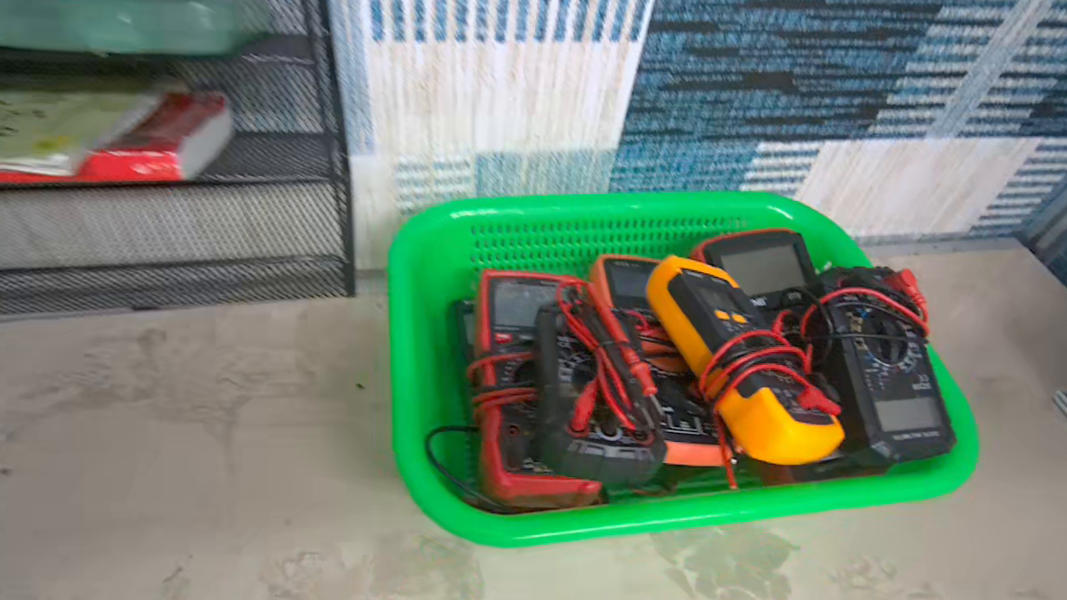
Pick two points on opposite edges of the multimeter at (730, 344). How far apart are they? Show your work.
True size ≈ 14.2 cm
Edges: (668, 258), (814, 461)
Size in pixels = √((814 − 668)² + (461 − 258)²) = 250 px
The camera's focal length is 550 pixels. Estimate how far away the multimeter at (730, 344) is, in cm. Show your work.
Depth = focal length × true size ÷ size in pixels = 550 × 14.2 ÷ 250 = 31.2 cm
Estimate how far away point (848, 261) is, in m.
0.432
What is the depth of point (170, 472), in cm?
38.7
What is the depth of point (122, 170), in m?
0.263
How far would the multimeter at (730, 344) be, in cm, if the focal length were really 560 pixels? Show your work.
Depth = focal length × true size ÷ size in pixels = 560 × 14.2 ÷ 250 = 31.8 cm
